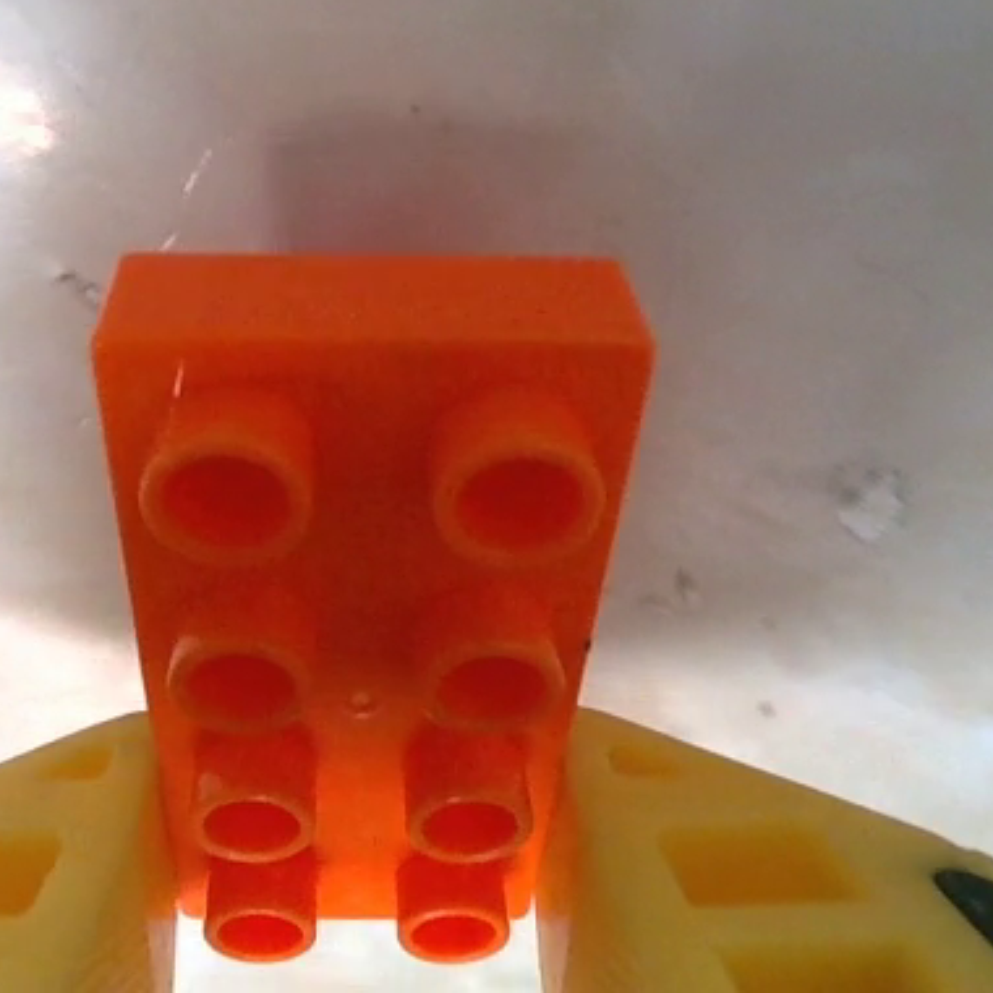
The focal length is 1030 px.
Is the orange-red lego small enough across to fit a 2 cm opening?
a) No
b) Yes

a) No

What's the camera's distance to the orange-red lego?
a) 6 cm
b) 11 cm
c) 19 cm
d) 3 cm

a) 6 cm

